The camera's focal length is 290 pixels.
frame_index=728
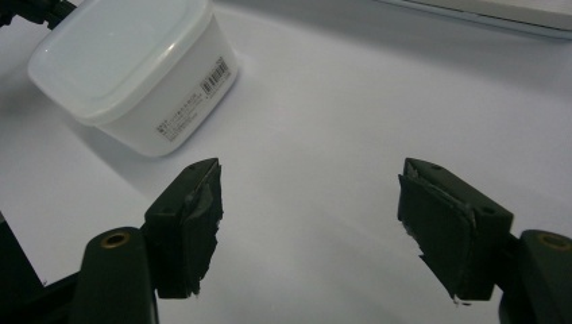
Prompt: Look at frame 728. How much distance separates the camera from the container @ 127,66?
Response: 17.7 centimetres

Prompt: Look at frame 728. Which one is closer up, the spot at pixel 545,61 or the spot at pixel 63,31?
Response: The spot at pixel 545,61

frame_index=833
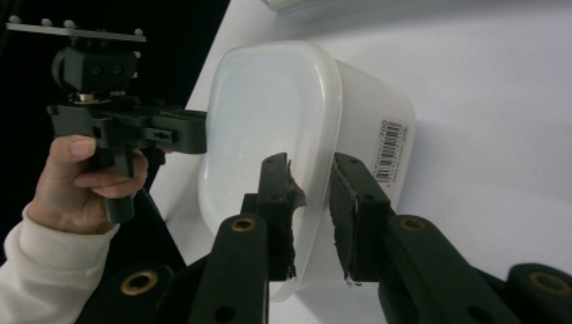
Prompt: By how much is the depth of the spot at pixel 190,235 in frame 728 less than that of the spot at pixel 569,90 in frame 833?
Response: 4.5 centimetres

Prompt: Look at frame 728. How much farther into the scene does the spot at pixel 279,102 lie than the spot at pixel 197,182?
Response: 12.9 centimetres

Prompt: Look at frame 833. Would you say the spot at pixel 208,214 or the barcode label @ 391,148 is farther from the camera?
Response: The spot at pixel 208,214

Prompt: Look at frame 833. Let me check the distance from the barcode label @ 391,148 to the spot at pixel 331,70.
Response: 5.8 centimetres

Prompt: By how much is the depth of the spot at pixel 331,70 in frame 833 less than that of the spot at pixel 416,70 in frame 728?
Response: 9.3 centimetres

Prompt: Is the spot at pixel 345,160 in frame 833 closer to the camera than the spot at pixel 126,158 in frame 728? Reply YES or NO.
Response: YES

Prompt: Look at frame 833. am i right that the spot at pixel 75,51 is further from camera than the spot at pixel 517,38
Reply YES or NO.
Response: YES

